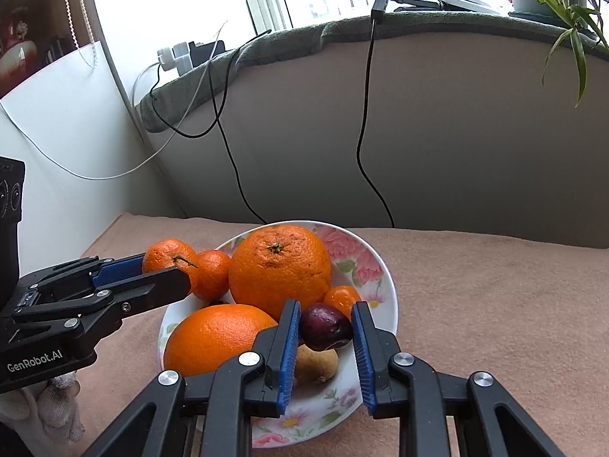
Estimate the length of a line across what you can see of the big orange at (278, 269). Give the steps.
Actual span ≈ 7.1 cm
Endpoints: (230, 291), (325, 249)
Span in the image = sqrt((325 - 230)^2 + (291 - 249)^2) = 104 px
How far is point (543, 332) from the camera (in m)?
0.129
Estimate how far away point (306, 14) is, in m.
0.806
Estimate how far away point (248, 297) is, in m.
0.161
